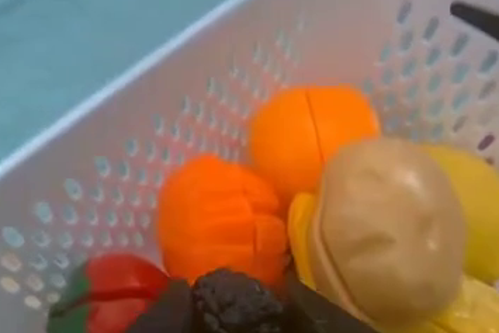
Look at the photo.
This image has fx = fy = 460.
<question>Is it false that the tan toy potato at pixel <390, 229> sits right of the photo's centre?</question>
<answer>no</answer>
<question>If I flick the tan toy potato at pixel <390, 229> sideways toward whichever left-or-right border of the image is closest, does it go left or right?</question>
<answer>right</answer>
